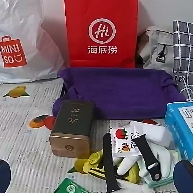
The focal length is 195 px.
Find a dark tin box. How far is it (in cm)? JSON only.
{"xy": [72, 129], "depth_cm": 38.2}
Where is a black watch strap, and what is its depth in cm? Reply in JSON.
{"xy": [147, 154], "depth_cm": 33.7}
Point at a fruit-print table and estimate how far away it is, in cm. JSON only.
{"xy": [32, 139], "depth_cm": 44.2}
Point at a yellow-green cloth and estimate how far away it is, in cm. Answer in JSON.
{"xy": [92, 161], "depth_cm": 36.6}
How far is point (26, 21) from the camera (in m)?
0.489
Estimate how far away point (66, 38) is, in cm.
71.0
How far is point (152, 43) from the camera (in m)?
0.620
